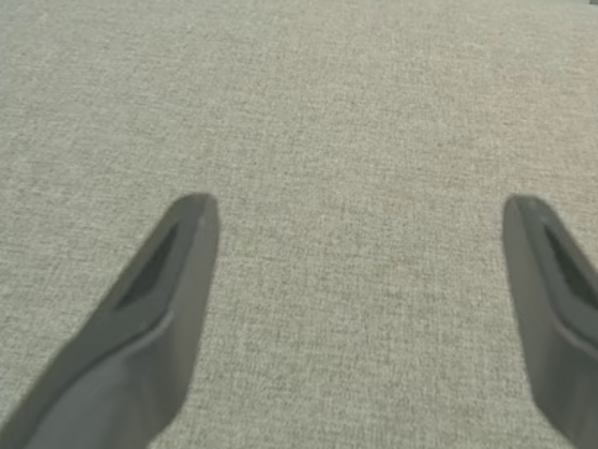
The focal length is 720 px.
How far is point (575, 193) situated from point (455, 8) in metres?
0.18

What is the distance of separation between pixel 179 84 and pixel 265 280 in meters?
0.12

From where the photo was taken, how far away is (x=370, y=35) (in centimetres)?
36.0

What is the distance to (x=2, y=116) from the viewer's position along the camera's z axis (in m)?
0.29

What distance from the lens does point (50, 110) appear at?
0.976 feet

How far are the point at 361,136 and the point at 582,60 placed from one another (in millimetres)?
147

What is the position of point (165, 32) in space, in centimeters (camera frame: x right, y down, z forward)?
(-6.6, -9.6, 35.4)

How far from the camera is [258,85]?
12.44 inches

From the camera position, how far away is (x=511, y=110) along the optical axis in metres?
0.31

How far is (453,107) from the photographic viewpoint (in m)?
0.31

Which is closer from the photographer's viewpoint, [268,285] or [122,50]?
[268,285]

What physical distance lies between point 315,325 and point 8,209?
4.58 inches

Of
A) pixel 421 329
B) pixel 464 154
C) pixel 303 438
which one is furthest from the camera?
pixel 464 154

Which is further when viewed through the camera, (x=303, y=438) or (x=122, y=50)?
(x=122, y=50)

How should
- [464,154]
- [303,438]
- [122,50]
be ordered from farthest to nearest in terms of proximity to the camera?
[122,50], [464,154], [303,438]

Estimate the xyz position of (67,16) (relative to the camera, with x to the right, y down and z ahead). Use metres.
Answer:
(-0.118, -0.107, 0.366)

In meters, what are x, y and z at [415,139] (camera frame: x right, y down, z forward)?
(0.049, -0.035, 0.290)

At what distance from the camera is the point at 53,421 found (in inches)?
2.81

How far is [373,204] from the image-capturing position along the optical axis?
10.24 inches

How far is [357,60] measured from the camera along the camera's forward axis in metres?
0.34

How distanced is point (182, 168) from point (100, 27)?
13.0 centimetres

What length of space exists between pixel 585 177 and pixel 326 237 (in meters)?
0.11
